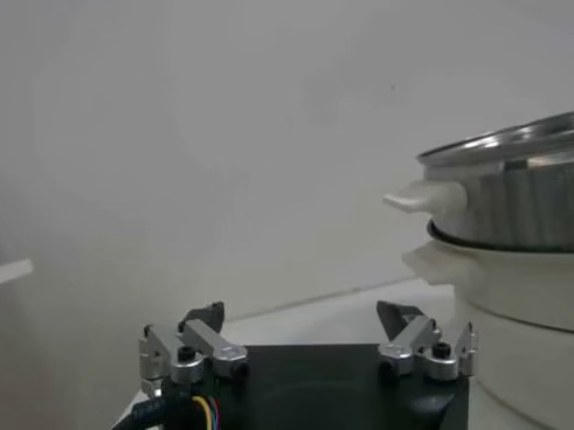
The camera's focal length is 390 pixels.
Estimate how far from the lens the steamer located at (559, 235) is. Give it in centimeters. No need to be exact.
24 cm

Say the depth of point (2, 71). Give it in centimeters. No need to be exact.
63 cm

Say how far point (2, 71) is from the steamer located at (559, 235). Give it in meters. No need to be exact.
0.80 m

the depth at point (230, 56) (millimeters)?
625 mm

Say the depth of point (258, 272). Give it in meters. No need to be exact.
0.69 m

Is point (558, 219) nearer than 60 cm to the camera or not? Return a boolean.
True

